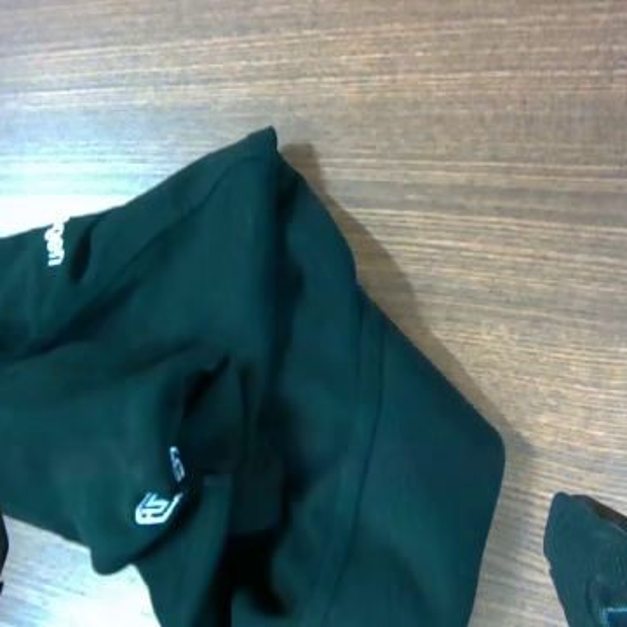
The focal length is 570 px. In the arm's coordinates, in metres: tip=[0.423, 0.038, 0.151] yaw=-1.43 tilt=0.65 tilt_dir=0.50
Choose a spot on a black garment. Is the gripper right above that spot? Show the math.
Black garment: pixel (216, 429)
Spot straight below the gripper: (377, 458)
Offset right in the image ≈ -0.064 m
Offset up in the image ≈ 0.010 m
Image right, in the arm's axes = (cos(yaw), sin(yaw)) = (cos(-1.43), sin(-1.43)) = (0.140, -0.990)
Image up, in the arm's axes = (-sin(yaw), cos(yaw)) = (0.990, 0.140)
Move = offset right × image right + offset up × image up = -0.064 × (0.140, -0.990) + 0.010 × (0.990, 0.140) = (0.001, 0.065) m
New position = tip + move = (0.423, 0.038) + (0.001, 0.065) = (0.424, 0.103) m
Length of the move = √(0.001² + 0.065²) = 0.065 m
Lined up (within 0.02 m)? 0.065 ≥ 0.02, so no
